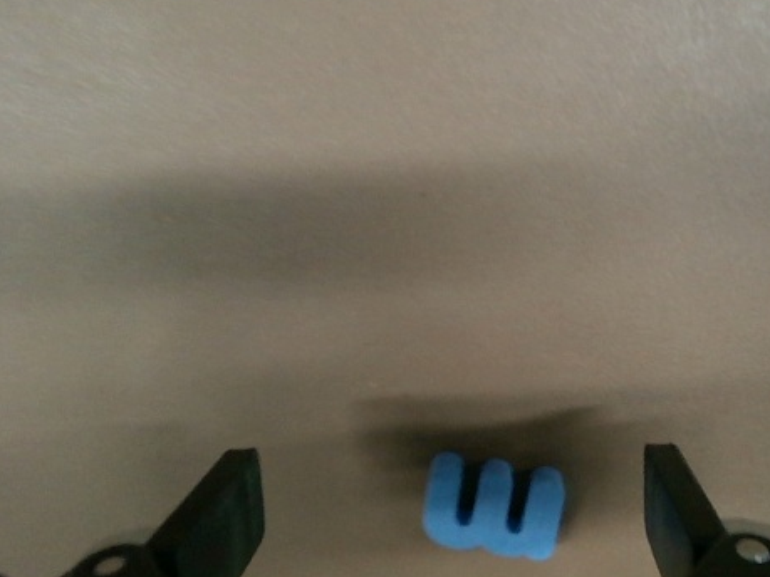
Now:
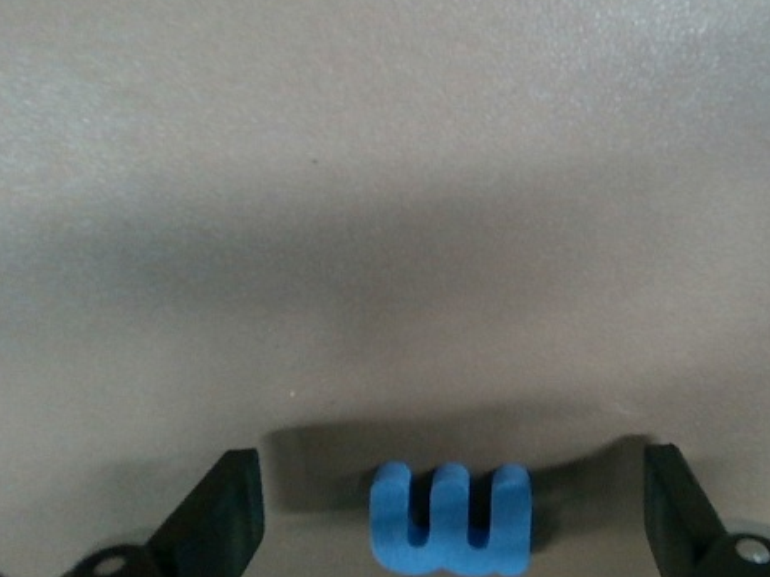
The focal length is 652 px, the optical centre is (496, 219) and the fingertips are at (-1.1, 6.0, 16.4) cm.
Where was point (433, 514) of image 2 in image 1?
[480, 498]
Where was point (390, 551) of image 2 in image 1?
[439, 526]
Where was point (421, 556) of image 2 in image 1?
[465, 533]
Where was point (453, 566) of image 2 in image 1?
[490, 545]
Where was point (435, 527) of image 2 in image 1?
[479, 509]
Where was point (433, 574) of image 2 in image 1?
[473, 550]
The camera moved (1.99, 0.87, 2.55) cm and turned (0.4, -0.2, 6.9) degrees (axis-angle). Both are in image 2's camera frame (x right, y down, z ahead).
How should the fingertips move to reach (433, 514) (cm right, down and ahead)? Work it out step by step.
Same point in image 1: (480, 498)
Lens distortion: small
With the camera's turn undone = (480, 498) rotated by (-0.4, 0.2, -6.9) degrees = (516, 503)
Disparity in x = 516 - 433 = 83 px
Pixels from centre = 516 - 496 = 20 px
Depth = (focal length × move right - pixels from centre × move ahead) / disparity = (652 × 1.99 - 20 × 2.55) / 83 = (1297.48 - 51) / 83 = 1246.48 / 83 = 15.0 cm
Right of the camera = (x - centre x) × depth / focal length = (433 - 496) × 15.0 / 652 = -1.4 cm
Down from the camera = (y - centre y) × depth / focal length = (514 - 219) × 15.0 / 652 = 6.8 cm
Offset = (right, down, depth) - fingertips = (-1.4, 6.8, 15.0) - (-1.1, 6.0, 16.4) = (-0.3, 0.8, -1.4) cm
Between the fingers? yes
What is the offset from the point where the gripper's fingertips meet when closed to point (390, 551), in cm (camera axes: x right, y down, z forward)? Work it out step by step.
Same point in image 1: (439, 526)
Lens distortion: small
With the camera's turn undone = (439, 526) rotated by (-0.4, 0.2, -6.9) degrees = (479, 536)
Disparity in x = 479 - 390 = 89 px
Pixels from centre = 479 - 496 = -17 px
Depth = (focal length × move right - pixels from centre × move ahead) / disparity = (652 × 1.99 - (-17) × 2.55) / 89 = (1297.48 - (-43.35)) / 89 = 1340.83 / 89 = 15.1 cm
Right of the camera = (x - centre x) × depth / focal length = (390 - 496) × 15.1 / 652 = -2.5 cm
Down from the camera = (y - centre y) × depth / focal length = (551 - 219) × 15.1 / 652 = 7.7 cm
Offset = (right, down, depth) - fingertips = (-2.5, 7.7, 15.1) - (-1.1, 6.0, 16.4) = (-1.4, 1.7, -1.3) cm
Between the fingers? maybe
